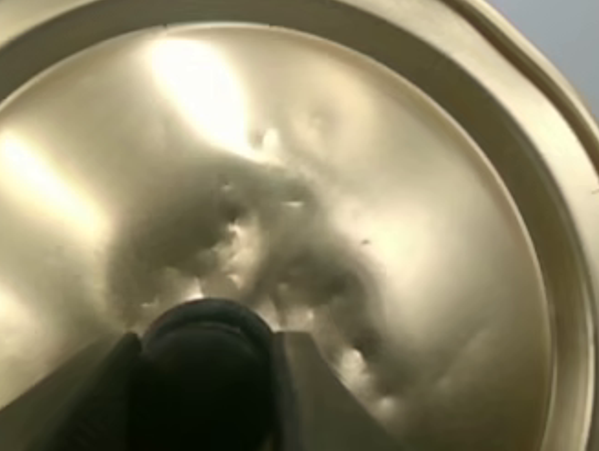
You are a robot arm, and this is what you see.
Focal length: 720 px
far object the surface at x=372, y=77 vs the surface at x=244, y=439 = surface at x=372, y=77
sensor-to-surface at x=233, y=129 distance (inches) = 5.7
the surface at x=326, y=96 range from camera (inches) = 5.8
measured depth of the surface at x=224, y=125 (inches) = 5.7
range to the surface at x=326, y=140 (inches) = 5.8
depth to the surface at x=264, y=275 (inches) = 5.7
